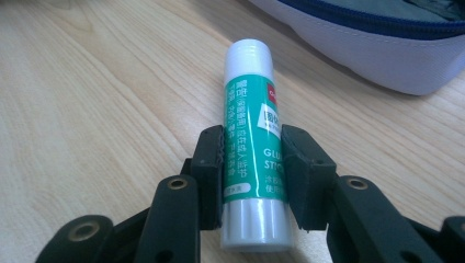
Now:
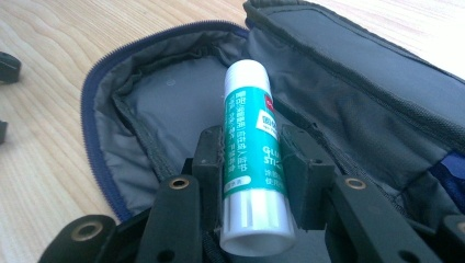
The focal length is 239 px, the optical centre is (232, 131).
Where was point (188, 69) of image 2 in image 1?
out of view
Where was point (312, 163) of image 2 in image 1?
on the gripper
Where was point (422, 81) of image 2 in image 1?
out of view
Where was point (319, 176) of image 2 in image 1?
on the gripper
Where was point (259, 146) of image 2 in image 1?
moved
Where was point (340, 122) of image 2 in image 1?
out of view
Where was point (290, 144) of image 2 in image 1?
on the gripper
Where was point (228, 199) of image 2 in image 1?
moved
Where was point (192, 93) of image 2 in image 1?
out of view
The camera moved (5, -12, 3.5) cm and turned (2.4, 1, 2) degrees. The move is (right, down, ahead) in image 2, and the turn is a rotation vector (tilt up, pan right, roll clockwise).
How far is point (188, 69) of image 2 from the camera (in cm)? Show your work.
Same point in image 1: out of view, so can't triangulate
Estimated depth ≈ 19.5 cm
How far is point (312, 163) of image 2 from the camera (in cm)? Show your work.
Same point in image 1: it moves with the camera, so can't triangulate
Estimated depth ≈ 7.2 cm
